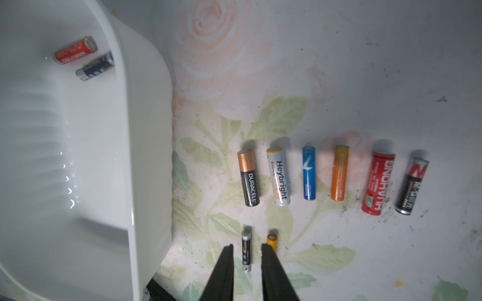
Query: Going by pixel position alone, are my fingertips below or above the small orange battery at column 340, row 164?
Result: below
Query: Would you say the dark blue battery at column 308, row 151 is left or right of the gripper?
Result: right
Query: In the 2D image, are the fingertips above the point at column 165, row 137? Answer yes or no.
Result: no
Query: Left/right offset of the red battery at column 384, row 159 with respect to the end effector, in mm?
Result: right by 105 mm
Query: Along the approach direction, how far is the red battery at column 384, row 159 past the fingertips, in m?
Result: 0.050 m
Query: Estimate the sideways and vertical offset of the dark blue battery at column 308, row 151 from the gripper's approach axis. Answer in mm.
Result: right by 53 mm; up by 29 mm
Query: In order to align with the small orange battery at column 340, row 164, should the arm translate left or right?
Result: right
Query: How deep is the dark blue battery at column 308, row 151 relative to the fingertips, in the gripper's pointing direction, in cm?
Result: 6.2 cm
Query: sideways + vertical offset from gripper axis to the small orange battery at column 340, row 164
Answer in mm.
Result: right by 78 mm; up by 21 mm
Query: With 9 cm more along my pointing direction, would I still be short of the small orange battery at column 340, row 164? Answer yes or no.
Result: no
